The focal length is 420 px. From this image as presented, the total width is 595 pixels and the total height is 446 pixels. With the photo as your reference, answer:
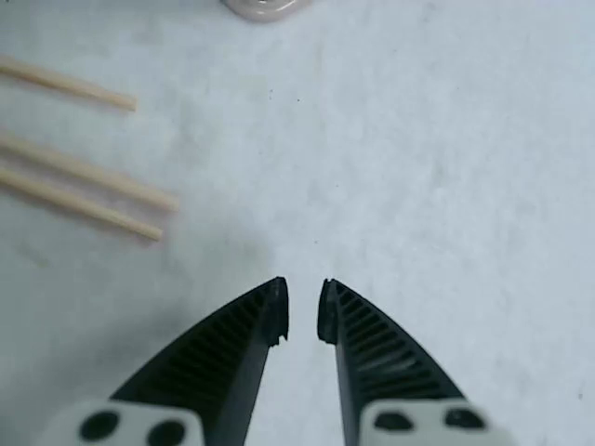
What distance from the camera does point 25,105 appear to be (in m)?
0.130

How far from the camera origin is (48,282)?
0.123 metres

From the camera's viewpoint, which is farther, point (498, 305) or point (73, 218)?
point (498, 305)

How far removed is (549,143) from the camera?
8.02 inches

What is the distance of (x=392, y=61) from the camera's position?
7.14 inches

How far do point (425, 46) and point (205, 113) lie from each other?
106 mm

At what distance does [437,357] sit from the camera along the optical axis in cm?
16.1

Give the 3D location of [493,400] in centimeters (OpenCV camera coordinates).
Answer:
(7.3, 7.0, 16.6)

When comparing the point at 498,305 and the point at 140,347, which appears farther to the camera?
the point at 498,305

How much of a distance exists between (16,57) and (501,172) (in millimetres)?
191

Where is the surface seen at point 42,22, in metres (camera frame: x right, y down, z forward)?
(-0.087, -0.066, 0.137)

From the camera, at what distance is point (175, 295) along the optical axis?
0.134 m

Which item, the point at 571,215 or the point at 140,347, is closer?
the point at 140,347

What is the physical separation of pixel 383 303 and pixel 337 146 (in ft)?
0.207

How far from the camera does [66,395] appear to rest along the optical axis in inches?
4.70

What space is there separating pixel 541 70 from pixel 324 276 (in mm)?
159

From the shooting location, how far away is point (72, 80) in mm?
136

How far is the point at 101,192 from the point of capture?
5.21 inches

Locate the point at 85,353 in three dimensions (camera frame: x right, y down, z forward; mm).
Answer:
(-65, 38, 123)

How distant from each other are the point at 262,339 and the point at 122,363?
0.048 meters

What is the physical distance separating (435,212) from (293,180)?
0.062m
